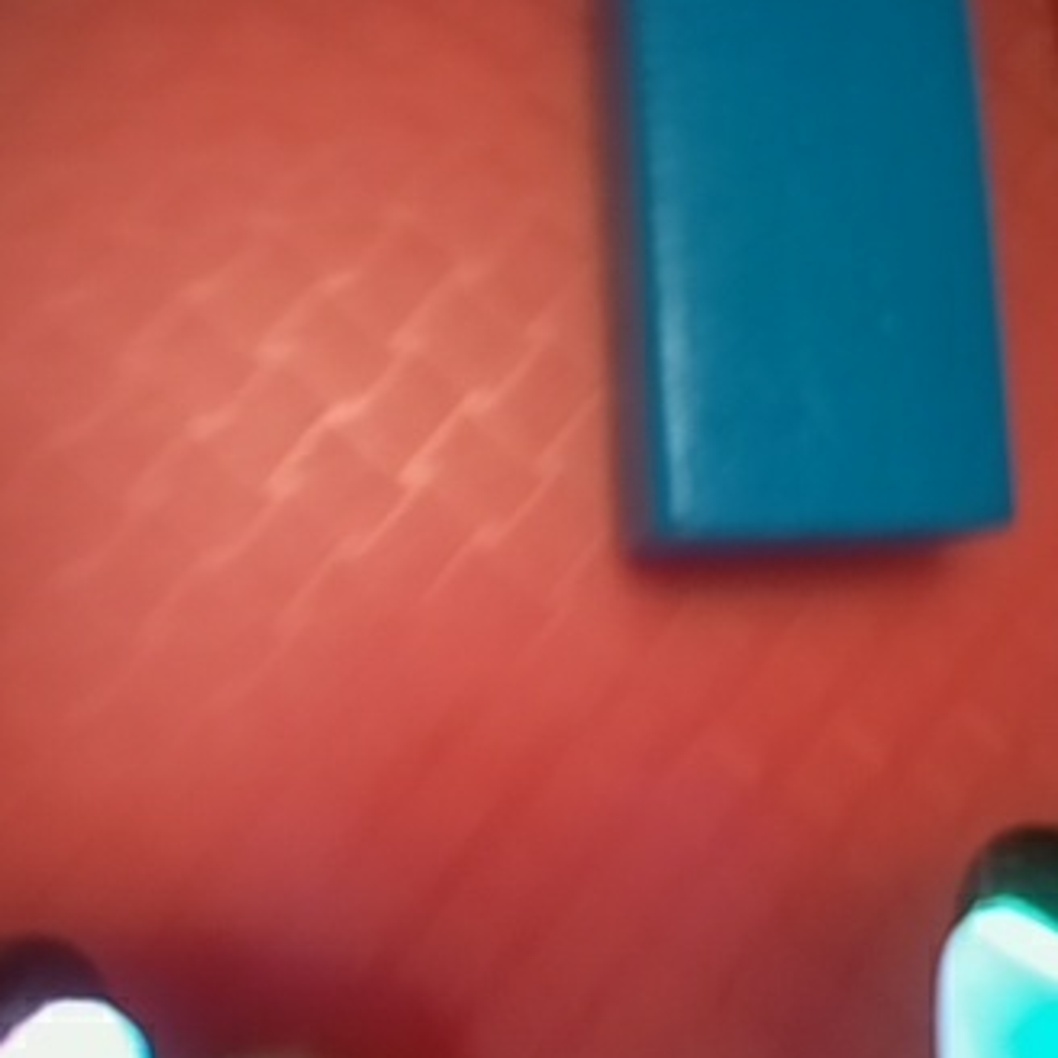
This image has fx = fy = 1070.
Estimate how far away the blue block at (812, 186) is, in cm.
9.2
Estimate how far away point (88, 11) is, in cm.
9.7
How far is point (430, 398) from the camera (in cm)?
10.0
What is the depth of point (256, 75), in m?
0.099
